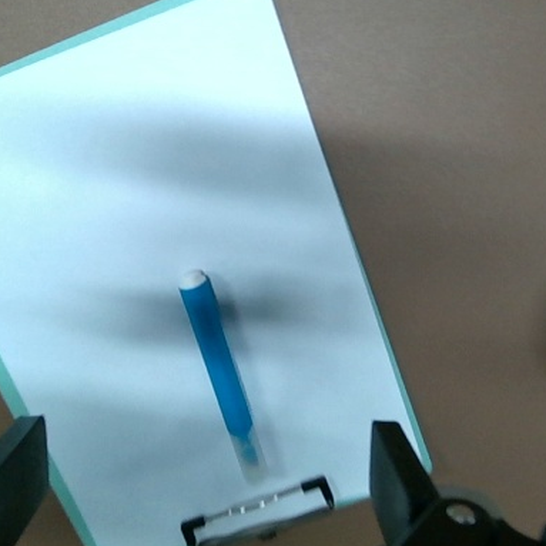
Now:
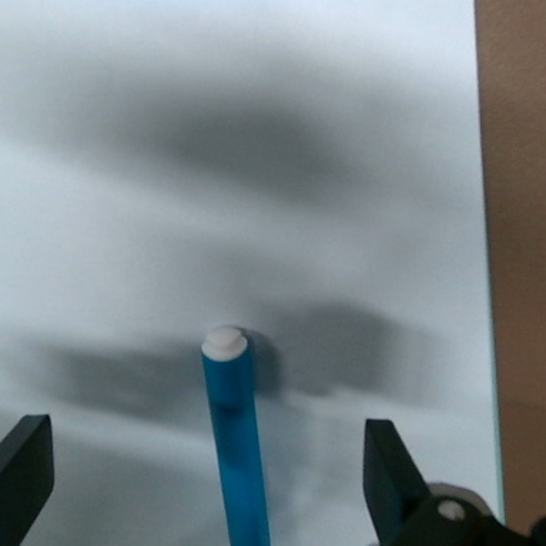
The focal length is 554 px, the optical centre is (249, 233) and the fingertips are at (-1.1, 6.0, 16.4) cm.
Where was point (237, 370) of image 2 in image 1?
[203, 295]
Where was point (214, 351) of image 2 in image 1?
[186, 285]
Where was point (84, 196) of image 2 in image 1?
[94, 203]
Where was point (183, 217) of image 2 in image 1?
[154, 207]
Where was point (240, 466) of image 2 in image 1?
[217, 356]
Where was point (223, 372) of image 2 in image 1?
[193, 296]
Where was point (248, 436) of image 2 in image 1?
[218, 338]
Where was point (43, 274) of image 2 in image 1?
[77, 258]
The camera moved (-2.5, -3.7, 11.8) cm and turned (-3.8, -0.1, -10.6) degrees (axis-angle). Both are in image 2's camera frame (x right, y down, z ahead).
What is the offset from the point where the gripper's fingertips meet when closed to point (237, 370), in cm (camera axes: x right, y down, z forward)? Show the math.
In image 1: (203, 295)
Lens distortion: small
With the camera's turn undone = (203, 295) rotated by (3.8, 0.1, 10.6) degrees = (197, 249)
Shift in y = 249 - 370 = -121 px
Pixels from centre = 249 - 233 = 16 px
Depth = (focal length * move down - pixels from centre * move ahead) / shift = (554 * (-3.7) - 16 * 11.8) / (-121) = (-2049.8 - 188.8) / (-121) = -2238.6 / (-121) = 18.5 cm
Right of the camera = (x - centre x) * depth / focal length = (237 - 249) * 18.5 / 554 = -0.4 cm
Down from the camera = (y - centre y) * depth / focal length = (370 - 233) * 18.5 / 554 = 4.6 cm
Offset = (right, down, depth) - fingertips = (-0.4, 4.6, 18.5) - (-1.1, 6.0, 16.4) = (0.7, -1.4, 2.1) cm
Between the fingers? no
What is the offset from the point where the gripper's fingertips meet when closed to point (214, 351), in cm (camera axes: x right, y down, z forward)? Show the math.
In image 1: (186, 285)
Lens distortion: small
With the camera's turn undone = (186, 285) rotated by (3.8, 0.1, 10.6) degrees = (182, 236)
Shift in y = 236 - 351 = -115 px
Pixels from centre = 236 - 233 = 3 px
Depth = (focal length * move down - pixels from centre * move ahead) / shift = (554 * (-3.7) - 3 * 11.8) / (-115) = (-2049.8 - 35.4) / (-115) = -2085.2 / (-115) = 18.1 cm
Right of the camera = (x - centre x) * depth / focal length = (214 - 249) * 18.1 / 554 = -1.1 cm
Down from the camera = (y - centre y) * depth / focal length = (351 - 233) * 18.1 / 554 = 3.9 cm
Offset = (right, down, depth) - fingertips = (-1.1, 3.9, 18.1) - (-1.1, 6.0, 16.4) = (0.0, -2.1, 1.7) cm
Between the fingers? no
